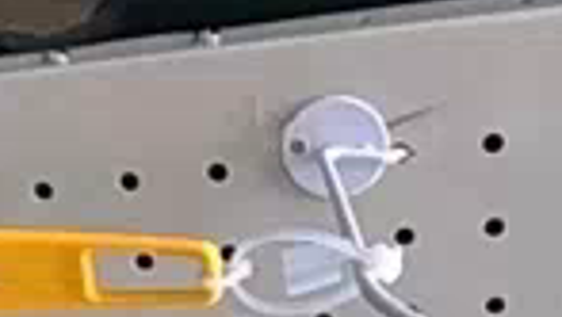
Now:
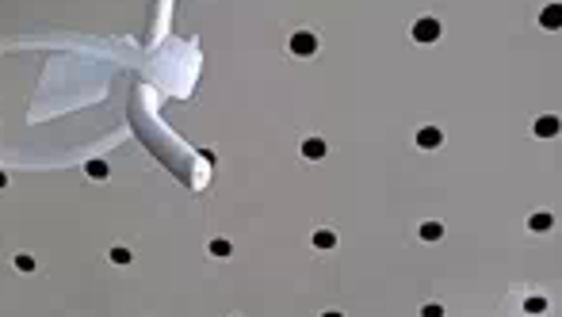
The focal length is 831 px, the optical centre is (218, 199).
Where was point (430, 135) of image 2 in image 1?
[496, 304]
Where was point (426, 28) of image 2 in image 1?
[493, 226]
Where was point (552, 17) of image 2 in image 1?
out of view
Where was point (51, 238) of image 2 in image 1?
out of view
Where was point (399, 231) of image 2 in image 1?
out of view
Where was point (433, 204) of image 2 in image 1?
out of view
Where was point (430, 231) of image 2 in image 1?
out of view
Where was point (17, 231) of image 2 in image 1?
out of view
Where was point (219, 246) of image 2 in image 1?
out of view
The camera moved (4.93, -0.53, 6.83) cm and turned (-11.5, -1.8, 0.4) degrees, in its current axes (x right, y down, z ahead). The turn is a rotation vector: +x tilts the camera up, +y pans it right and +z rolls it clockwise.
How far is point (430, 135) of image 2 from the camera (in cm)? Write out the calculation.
Match in image 1: (496, 304)
Lens distortion: small
Without the rotation = (496, 304) rotated by (11.5, 1.8, -0.4) degrees = (524, 135)
Disparity in x = 524 − 430 = 94 px
Pixels from centre = 524 − 218 = 306 px
Depth = (focal length × move right − pixels from centre × move ahead) ÷ disparity = (831 × 4.93 − 306 × 6.83) ÷ 94 = (4096.83 − 2089.98) ÷ 94 = 2006.85 ÷ 94 = 21.3 cm
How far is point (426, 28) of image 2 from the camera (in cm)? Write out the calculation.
Match in image 1: (493, 226)
Lens distortion: small
Without the rotation = (493, 226) rotated by (11.5, 1.8, -0.4) degrees = (526, 55)
Disparity in x = 526 − 426 = 100 px
Pixels from centre = 526 − 218 = 308 px
Depth = (focal length × move right − pixels from centre × move ahead) ÷ disparity = (831 × 4.93 − 308 × 6.83) ÷ 100 = (4096.83 − 2103.64) ÷ 100 = 1993.19 ÷ 100 = 19.9 cm
